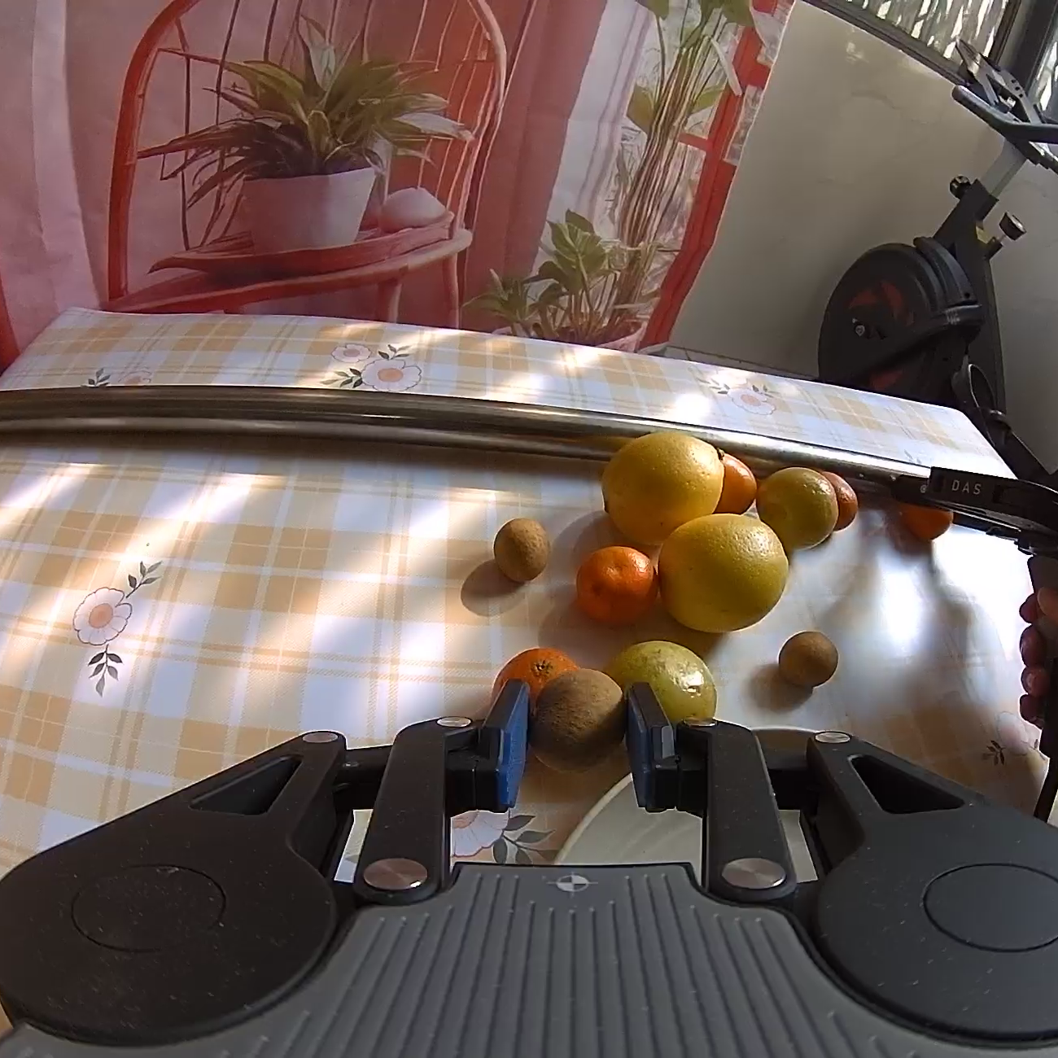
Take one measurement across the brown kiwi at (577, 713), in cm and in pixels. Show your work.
Real span ≈ 2.4 cm
Endpoints: (577, 667), (577, 770)
Apparent span = 770 − 667 = 103 px
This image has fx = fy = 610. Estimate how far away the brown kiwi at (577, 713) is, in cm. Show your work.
Distance = focal length × real span ÷ apparent span = 610 × 2.4 ÷ 103 = 14.2 cm
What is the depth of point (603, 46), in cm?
53.9
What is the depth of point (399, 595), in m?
0.258
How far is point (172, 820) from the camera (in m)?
0.061
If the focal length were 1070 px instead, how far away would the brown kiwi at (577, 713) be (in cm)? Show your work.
Distance = focal length × real span ÷ apparent span = 1070 × 2.4 ÷ 103 = 24.9 cm
